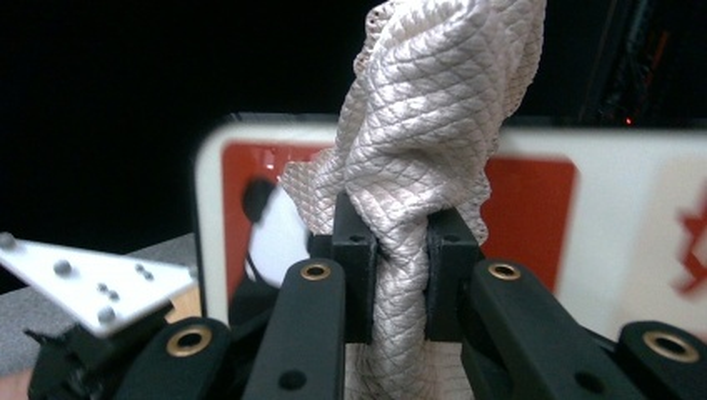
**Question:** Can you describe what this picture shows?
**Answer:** A black gripper holds a bunched, off-white quilted cloth in front of a pale surface with red areas and a panda-like black and white shape, against a dark background.

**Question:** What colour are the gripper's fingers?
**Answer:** The gripper's fingers are black.

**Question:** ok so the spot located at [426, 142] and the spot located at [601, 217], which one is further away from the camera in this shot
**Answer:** The spot located at [601, 217].

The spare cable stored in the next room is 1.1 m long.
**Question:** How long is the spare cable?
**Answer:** 1.1 m

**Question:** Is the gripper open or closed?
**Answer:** The gripper is closed on the material between its fingers.

